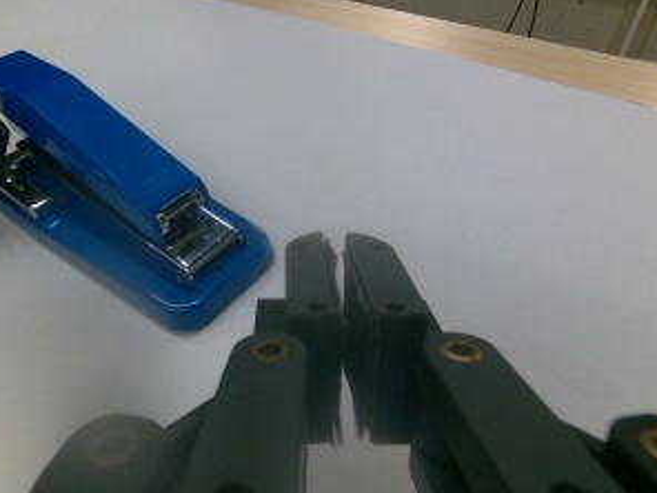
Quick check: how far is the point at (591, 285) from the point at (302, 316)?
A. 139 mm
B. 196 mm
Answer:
A
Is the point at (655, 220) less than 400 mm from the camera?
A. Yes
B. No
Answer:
A
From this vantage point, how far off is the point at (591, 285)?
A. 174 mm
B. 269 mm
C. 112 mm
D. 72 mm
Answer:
A
